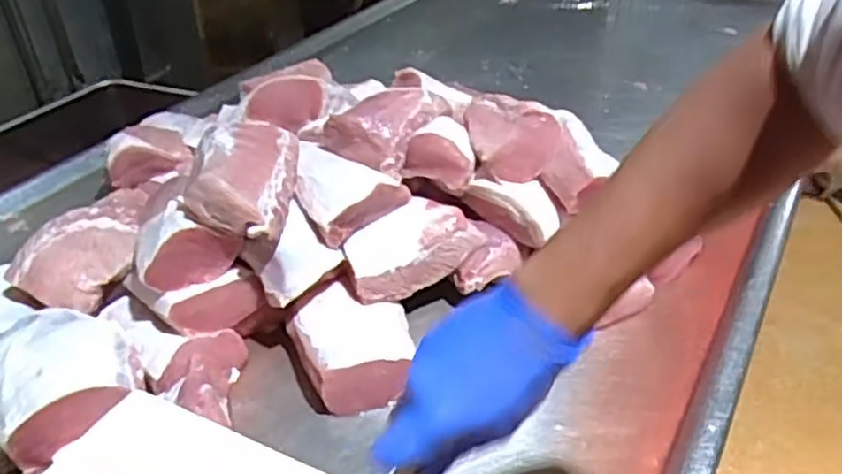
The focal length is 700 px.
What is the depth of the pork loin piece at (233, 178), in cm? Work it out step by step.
Endpoints: (261, 120), (228, 233)
Actual size ~ 14.1 cm
Size in pixels = sqrt((261 - 228)**2 + (233 - 120)**2) = 118 px
Distance from the camera = focal length * actual size / size in pixels = 700 * 14.1 / 118 = 83.6 cm
